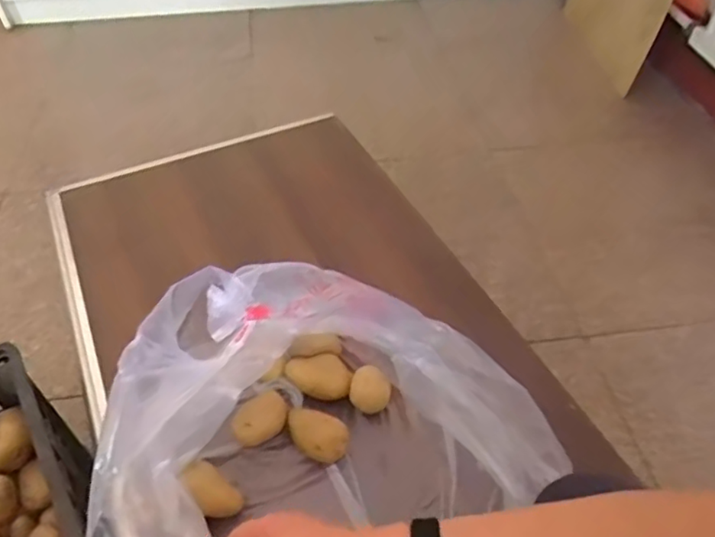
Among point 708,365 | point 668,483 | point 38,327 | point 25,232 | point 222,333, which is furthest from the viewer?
point 25,232

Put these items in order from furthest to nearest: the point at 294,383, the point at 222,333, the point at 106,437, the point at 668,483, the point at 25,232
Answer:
the point at 25,232, the point at 668,483, the point at 294,383, the point at 222,333, the point at 106,437

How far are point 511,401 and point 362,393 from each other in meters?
0.17

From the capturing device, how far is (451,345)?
0.73 meters

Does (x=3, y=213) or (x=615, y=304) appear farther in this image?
(x=3, y=213)

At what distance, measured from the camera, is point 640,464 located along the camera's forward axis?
1005mm

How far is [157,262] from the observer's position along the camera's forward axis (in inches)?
38.24

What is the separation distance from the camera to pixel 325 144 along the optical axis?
115.6 centimetres

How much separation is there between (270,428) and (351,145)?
616 mm

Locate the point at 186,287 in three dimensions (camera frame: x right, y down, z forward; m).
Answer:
(-0.164, 0.018, 0.583)

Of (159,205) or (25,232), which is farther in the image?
(25,232)

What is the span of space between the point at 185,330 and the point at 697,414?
89.5 centimetres

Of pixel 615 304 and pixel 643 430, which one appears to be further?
pixel 615 304

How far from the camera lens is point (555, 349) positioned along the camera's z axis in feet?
3.71

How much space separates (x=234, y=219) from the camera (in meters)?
1.11

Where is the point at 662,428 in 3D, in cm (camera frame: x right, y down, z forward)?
(52.9, 27.8, 105.3)

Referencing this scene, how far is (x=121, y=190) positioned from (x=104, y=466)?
2.321 ft

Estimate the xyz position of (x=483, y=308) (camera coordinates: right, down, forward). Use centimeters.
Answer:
(18.3, 5.8, 87.6)

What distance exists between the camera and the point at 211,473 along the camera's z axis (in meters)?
0.65

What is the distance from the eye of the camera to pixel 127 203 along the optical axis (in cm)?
111.4

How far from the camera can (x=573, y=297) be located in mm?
1271

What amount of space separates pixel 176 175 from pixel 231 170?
9.9 centimetres

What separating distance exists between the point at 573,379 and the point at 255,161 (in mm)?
713
